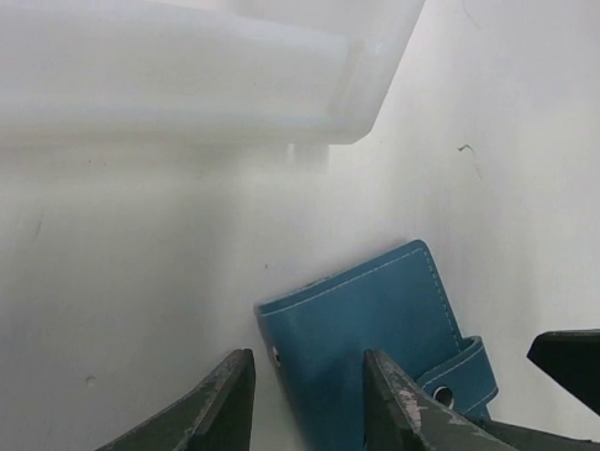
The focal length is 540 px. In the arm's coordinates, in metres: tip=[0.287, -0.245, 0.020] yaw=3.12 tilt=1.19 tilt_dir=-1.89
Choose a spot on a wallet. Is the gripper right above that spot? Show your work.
Wallet: at (375, 307)
Where the gripper would land: (291, 364)
Error right in the image ≈ 0.030 m
Error up in the image ≈ 0.019 m
Image right, in the arm's axes = (cos(yaw), sin(yaw)) = (cos(3.12), sin(3.12)) = (-1.000, 0.022)
Image up, in the arm's axes = (-sin(yaw), cos(yaw)) = (-0.022, -1.000)
Move = error right * image right + error up * image up = 0.030 * (-1.000, 0.022) + 0.019 * (-0.022, -1.000) = (-0.030, -0.018) m
Goal = tip + move = (0.287, -0.245) + (-0.030, -0.018) = (0.257, -0.263) m
Distance to move = sqrt((-0.030)^2 + (-0.018)^2) = 0.035 m
Lined up (within 0.02 m)? 0.035 >= 0.02, so no
